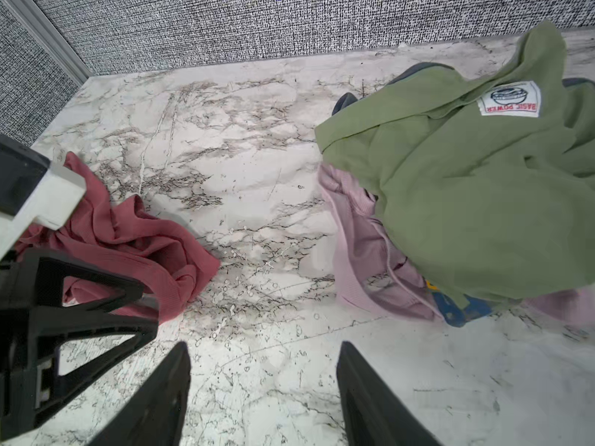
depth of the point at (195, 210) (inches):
13.6
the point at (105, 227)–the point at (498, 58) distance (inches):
23.5
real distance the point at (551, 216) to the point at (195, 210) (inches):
13.7
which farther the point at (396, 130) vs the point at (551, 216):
point at (396, 130)
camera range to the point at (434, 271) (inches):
8.2
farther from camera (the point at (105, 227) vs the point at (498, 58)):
point at (498, 58)
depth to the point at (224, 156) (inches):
15.1
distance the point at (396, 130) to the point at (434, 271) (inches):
4.7
